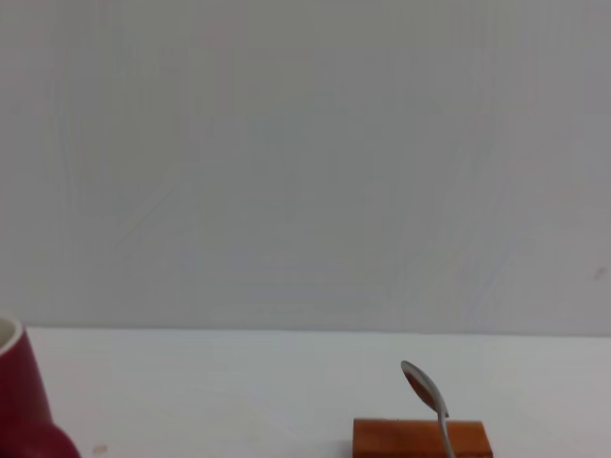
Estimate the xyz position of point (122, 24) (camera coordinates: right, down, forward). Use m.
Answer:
(-0.113, -0.127, 0.405)

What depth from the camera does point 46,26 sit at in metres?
0.410

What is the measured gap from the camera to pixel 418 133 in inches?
16.09

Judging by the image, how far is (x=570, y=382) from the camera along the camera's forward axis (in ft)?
1.218

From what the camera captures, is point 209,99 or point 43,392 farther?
point 209,99

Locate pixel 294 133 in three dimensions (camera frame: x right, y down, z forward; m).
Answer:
(-0.007, -0.062, 0.415)

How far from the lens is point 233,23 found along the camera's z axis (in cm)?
39.9

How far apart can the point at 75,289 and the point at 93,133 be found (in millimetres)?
113

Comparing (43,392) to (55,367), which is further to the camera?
(55,367)

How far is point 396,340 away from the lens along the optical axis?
43.5 cm

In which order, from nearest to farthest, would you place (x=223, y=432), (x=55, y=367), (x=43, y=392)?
(x=43, y=392) → (x=223, y=432) → (x=55, y=367)

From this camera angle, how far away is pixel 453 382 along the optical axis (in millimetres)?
372

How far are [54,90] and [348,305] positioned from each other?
0.788 feet

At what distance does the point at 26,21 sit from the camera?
16.15 inches

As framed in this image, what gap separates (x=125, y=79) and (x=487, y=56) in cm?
22.8

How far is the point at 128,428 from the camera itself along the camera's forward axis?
1.081 ft

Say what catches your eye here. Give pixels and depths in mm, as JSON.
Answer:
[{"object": "orange-brown block", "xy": [420, 451], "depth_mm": 276}]

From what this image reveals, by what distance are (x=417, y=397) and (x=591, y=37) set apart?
0.238 metres
